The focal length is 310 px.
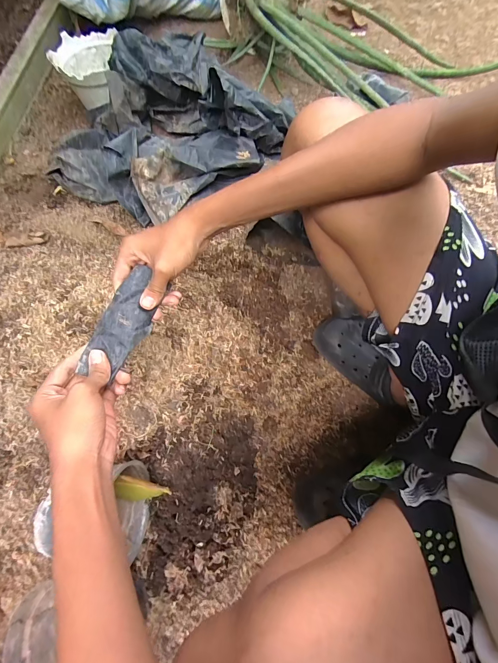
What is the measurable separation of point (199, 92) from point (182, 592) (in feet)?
3.08

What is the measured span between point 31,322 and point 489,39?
128.5cm

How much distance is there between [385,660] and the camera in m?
0.20

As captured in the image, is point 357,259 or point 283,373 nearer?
point 357,259

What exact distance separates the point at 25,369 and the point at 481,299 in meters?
0.59

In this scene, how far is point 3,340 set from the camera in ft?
1.44

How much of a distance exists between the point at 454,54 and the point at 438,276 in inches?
36.06

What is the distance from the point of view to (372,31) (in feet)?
2.77

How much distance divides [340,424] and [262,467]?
0.15m

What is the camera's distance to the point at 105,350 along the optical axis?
1.042 ft

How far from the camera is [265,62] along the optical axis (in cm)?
82.7

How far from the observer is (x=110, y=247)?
0.62m

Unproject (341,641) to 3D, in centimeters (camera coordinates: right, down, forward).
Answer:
(6.0, 20.0, 20.3)

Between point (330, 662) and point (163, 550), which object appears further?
point (163, 550)

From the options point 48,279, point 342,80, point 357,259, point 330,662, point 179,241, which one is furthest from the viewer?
point 342,80

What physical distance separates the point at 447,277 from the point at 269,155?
0.52 metres

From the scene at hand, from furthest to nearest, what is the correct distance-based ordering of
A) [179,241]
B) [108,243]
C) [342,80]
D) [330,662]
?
[342,80] → [108,243] → [179,241] → [330,662]

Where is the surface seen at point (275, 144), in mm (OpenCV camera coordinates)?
(57, -402, 674)

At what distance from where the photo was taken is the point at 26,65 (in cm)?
77.8

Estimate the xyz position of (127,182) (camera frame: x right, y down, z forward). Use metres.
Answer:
(-0.257, -0.317, 0.666)

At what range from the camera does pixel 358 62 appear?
809 millimetres

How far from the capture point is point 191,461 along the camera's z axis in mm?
476

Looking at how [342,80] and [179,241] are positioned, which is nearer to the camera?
[179,241]
